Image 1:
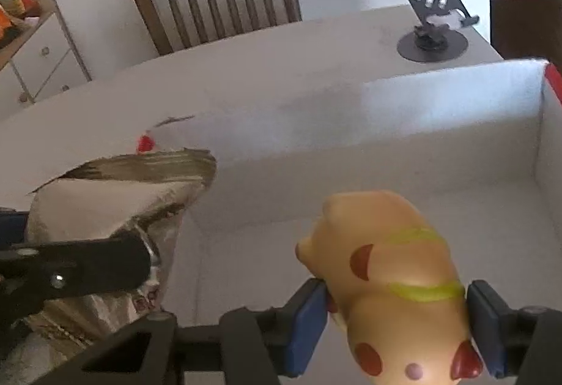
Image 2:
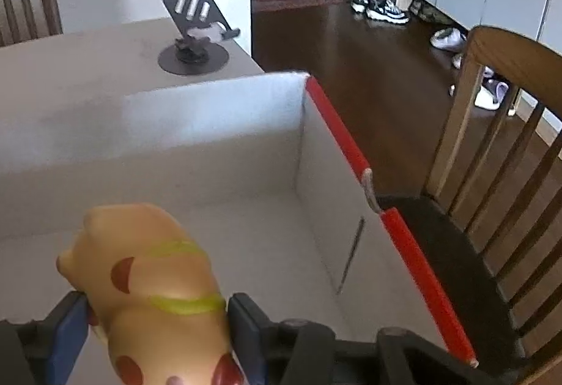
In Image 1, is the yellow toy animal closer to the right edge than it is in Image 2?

Yes.

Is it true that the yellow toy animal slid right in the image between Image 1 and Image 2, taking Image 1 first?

No.

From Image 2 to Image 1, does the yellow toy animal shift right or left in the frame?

Right.

